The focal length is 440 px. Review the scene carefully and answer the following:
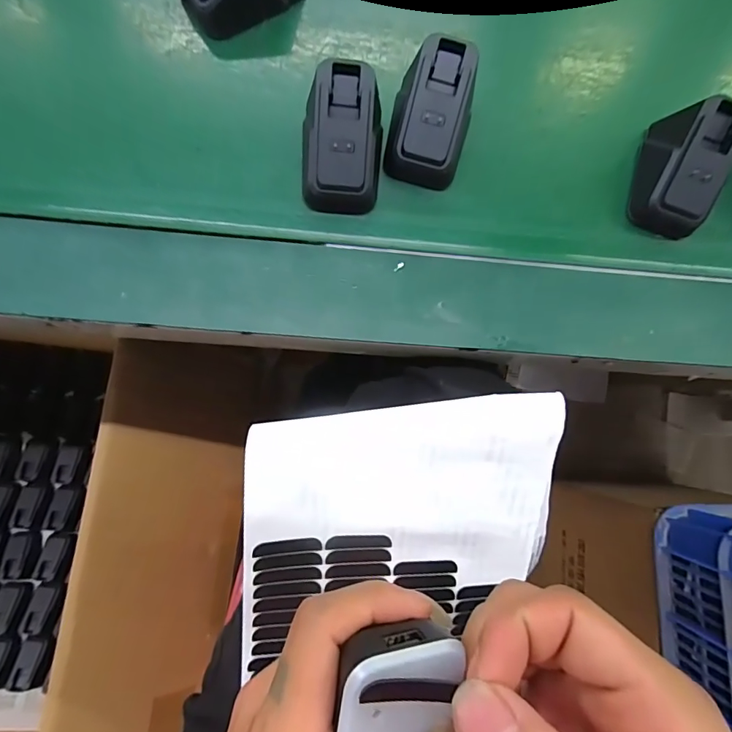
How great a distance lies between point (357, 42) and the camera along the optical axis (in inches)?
10.58

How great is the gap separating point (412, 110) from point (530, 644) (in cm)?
24.6

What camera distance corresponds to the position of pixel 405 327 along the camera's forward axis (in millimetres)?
241

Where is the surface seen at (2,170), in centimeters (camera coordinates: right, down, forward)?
(-129.6, -69.7, 156.7)

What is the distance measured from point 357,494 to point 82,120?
6.419 feet

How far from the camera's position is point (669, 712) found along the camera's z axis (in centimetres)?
12.0

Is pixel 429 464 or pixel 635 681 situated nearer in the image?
pixel 635 681

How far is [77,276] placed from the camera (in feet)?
0.753

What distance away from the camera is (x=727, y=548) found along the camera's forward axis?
0.476m

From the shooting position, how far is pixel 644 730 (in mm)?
122

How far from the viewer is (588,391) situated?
976 millimetres

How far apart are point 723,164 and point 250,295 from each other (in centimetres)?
27.0

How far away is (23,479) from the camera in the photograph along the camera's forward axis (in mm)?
642

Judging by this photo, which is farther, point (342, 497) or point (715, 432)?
point (715, 432)

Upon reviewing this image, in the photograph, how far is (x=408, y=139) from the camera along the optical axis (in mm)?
239

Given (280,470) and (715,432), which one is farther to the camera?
(715,432)

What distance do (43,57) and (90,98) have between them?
162mm

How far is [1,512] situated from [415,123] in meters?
0.770

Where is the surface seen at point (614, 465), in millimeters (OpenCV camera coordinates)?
(563, 226, 997)

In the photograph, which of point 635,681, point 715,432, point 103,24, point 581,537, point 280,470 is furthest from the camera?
point 103,24

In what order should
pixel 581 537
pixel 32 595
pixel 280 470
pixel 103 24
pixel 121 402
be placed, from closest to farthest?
pixel 280 470 < pixel 121 402 < pixel 32 595 < pixel 581 537 < pixel 103 24

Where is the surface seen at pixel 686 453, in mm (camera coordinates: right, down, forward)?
(726, 198, 997)

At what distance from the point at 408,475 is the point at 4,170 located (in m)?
2.022
